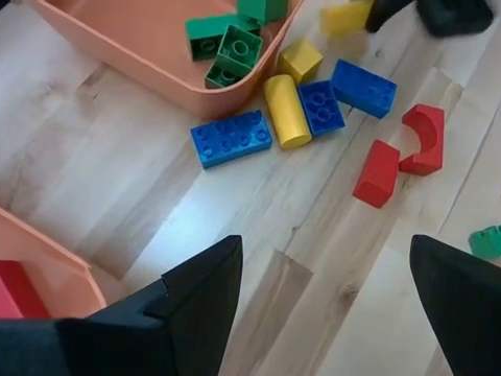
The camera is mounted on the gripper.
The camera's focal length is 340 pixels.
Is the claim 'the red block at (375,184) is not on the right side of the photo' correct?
no
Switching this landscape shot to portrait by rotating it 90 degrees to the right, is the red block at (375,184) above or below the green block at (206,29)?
below
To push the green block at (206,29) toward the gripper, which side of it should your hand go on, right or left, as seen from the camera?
left
